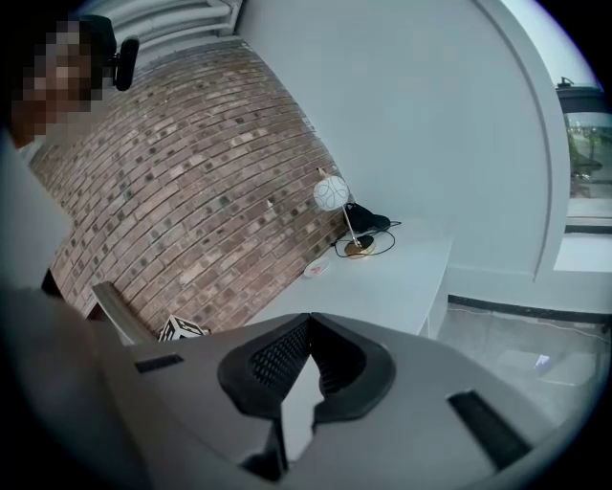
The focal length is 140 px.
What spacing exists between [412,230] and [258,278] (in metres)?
0.74

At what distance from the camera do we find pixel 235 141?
58.5 centimetres

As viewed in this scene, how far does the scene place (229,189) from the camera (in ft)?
1.94

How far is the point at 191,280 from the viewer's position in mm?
511

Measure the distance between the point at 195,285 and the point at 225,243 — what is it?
22.9 cm

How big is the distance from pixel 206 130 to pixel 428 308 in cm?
108.1

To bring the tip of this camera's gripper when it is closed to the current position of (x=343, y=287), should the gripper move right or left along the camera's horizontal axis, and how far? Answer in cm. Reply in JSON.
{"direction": "right", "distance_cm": 12.9}

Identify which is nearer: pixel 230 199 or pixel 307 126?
pixel 230 199

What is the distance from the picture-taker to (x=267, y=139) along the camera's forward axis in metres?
0.66

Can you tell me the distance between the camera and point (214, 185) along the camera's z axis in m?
0.56

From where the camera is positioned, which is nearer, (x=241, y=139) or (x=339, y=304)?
(x=339, y=304)

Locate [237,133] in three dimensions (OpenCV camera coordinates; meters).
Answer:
(-0.367, -0.547, 0.586)

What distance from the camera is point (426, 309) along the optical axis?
0.27 metres

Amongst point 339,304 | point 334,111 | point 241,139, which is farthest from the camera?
point 334,111

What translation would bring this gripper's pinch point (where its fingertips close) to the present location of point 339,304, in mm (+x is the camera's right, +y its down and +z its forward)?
(104, 154, 344)

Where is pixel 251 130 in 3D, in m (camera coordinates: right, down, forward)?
(-0.311, -0.582, 0.618)

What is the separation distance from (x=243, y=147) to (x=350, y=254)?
73.1cm

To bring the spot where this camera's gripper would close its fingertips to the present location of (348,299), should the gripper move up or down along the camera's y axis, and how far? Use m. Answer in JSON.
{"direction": "down", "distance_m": 0.135}

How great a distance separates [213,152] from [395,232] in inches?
36.67

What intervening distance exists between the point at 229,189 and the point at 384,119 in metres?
0.80

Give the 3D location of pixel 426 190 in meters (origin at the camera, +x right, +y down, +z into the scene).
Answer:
(0.567, -0.251, 0.580)

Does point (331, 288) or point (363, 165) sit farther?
point (363, 165)

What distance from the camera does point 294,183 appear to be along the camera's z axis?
74.8cm

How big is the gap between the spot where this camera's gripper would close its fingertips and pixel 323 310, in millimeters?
404

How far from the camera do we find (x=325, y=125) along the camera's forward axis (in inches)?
29.33

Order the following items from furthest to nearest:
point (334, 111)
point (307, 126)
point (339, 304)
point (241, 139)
point (307, 126), point (334, 111), point (241, 139), point (339, 304)

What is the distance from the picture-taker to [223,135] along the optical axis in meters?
0.55
